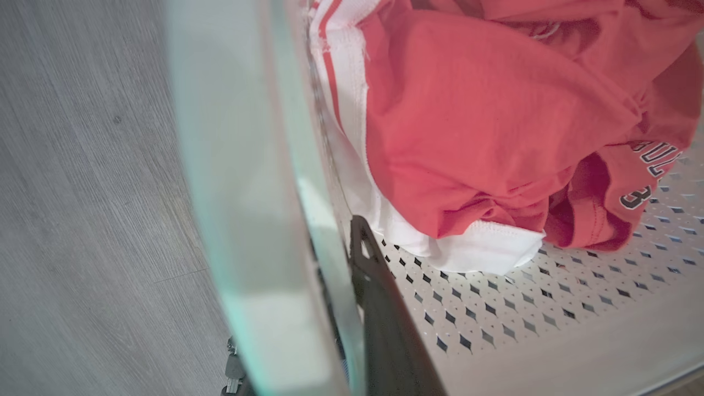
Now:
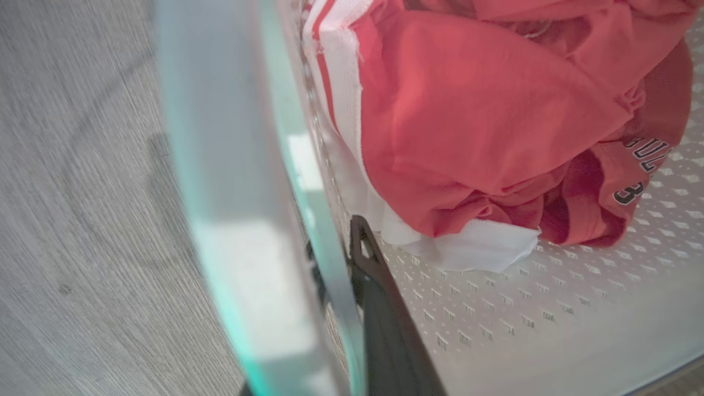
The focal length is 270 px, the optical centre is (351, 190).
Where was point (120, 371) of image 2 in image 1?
[144, 195]
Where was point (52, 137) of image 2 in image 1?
[128, 12]
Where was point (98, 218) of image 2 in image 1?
[147, 67]
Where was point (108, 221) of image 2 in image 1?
[153, 69]
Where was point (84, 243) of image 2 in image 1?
[136, 85]
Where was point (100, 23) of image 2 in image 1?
out of view
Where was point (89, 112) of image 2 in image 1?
out of view
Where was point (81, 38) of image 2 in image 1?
out of view
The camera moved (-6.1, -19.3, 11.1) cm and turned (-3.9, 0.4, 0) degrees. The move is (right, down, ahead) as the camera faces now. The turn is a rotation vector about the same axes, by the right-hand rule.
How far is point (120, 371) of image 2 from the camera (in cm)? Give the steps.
In image 1: (144, 195)
Lens distortion: too large to triangulate
Depth by eye ≈ 24.7 cm
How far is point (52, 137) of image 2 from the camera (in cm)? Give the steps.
In image 1: (128, 12)
Lens distortion: too large to triangulate
Depth by eye ≈ 17.2 cm
